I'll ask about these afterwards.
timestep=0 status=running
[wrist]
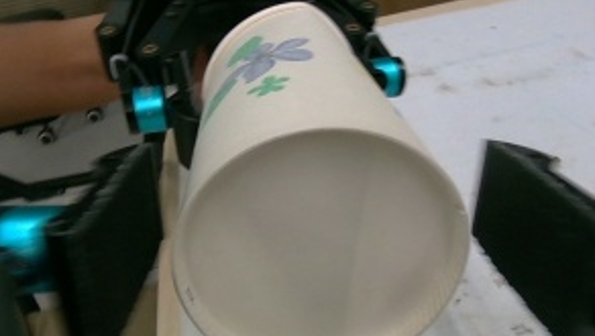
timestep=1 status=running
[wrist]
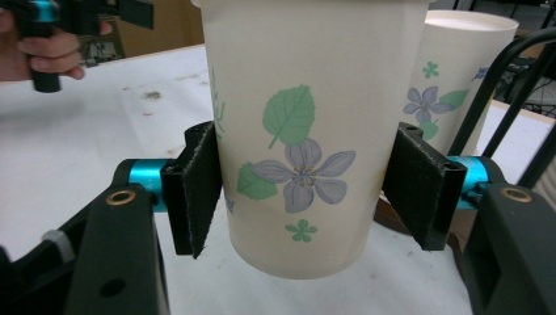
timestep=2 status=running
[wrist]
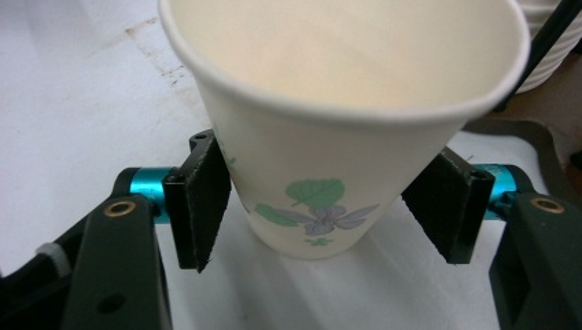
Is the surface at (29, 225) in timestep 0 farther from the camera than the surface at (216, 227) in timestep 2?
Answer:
no
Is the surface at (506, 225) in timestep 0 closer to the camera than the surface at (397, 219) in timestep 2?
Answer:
yes
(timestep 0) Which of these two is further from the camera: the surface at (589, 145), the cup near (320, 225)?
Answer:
the surface at (589, 145)
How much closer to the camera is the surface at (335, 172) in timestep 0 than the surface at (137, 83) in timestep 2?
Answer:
0.103 metres
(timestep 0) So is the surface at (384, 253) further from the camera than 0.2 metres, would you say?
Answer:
no
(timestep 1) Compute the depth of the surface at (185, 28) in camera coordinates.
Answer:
1.801 metres
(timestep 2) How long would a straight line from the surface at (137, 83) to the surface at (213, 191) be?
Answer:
0.125 metres
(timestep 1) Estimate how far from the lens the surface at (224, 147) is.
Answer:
0.089 metres
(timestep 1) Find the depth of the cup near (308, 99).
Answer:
0.071 metres
